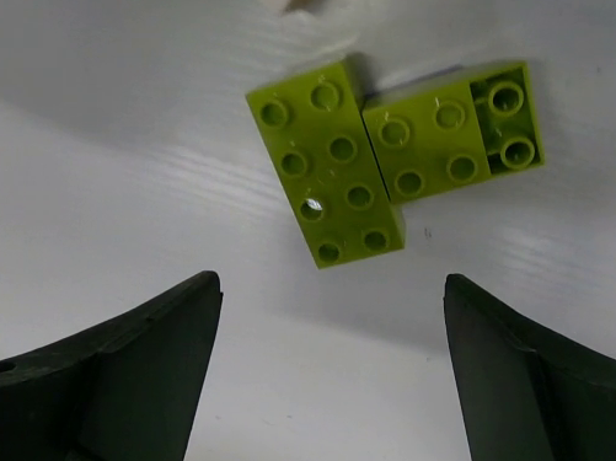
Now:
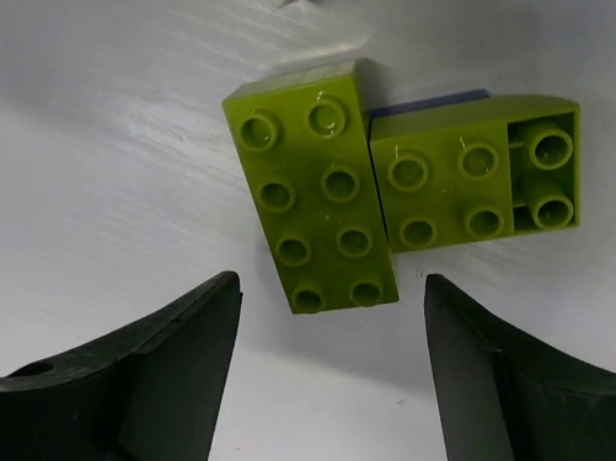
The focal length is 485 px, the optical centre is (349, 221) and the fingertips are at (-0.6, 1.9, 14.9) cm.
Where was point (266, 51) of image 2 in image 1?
[279, 56]
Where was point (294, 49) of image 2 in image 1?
[301, 52]
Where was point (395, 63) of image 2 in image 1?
[382, 52]
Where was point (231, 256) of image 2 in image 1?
[263, 228]
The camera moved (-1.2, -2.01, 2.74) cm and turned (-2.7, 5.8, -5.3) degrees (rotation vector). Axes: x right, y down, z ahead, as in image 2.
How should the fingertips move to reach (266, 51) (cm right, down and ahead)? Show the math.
Match in image 1: (279, 56)
Lens distortion: small
Corrected for the turn = (279, 56) rotated by (2.7, -5.8, 5.3) degrees = (244, 18)
Parallax in y = 18 − 51 = -33 px
Pixels from centre = 18 − 221 = -203 px
Depth = (focal length × move down − pixels from centre × move ahead) ÷ parallax = (485 × (-2.01) − (-203) × 2.74) ÷ (-33) = (-974.85 − (-556.22)) ÷ (-33) = -418.63 ÷ (-33) = 12.7 cm
Right of the camera = (x − centre x) × depth ÷ focal length = (266 − 349) × 12.7 ÷ 485 = -2.2 cm
Down from the camera = (y − centre y) × depth ÷ focal length = (51 − 221) × 12.7 ÷ 485 = -4.5 cm
Offset = (right, down, depth) − fingertips = (-2.2, -4.5, 12.7) − (-0.6, 1.9, 14.9) = (-1.6, -6.4, -2.2) cm
If I closed now, would that point be between the fingertips? no
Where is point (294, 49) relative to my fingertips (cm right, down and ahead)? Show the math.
Match in image 1: (301, 52)
Lens distortion: small
Corrected for the turn = (301, 52) rotated by (2.7, -5.8, 5.3) degrees = (267, 17)
Parallax in y = 17 − 49 = -32 px
Pixels from centre = 17 − 221 = -204 px
Depth = (focal length × move down − pixels from centre × move ahead) ÷ parallax = (485 × (-2.01) − (-204) × 2.74) ÷ (-32) = (-974.85 − (-558.96)) ÷ (-32) = -415.89 ÷ (-32) = 13.0 cm
Right of the camera = (x − centre x) × depth ÷ focal length = (294 − 349) × 13.0 ÷ 485 = -1.5 cm
Down from the camera = (y − centre y) × depth ÷ focal length = (49 − 221) × 13.0 ÷ 485 = -4.6 cm
Offset = (right, down, depth) − fingertips = (-1.5, -4.6, 13.0) − (-0.6, 1.9, 14.9) = (-0.9, -6.5, -1.9) cm
If I closed now, would that point be between the fingertips? no
